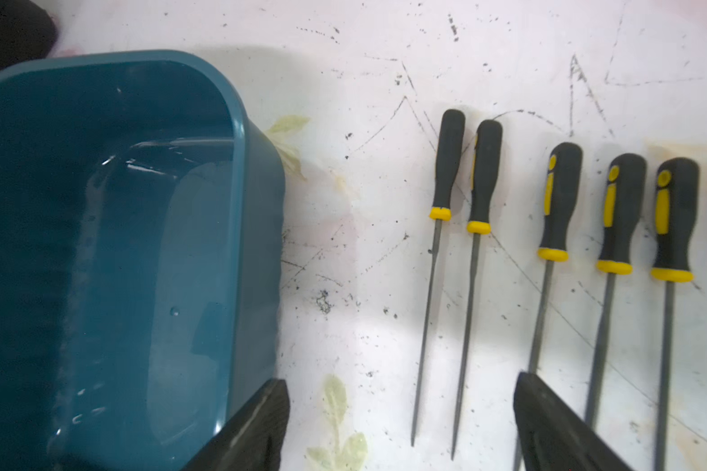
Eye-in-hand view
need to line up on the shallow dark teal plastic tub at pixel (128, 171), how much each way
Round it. Left by 7 inches and up by 1 inch
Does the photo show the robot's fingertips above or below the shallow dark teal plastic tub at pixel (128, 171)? Below
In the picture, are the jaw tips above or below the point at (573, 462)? Above
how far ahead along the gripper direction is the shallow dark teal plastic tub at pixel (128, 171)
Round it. About 5 inches
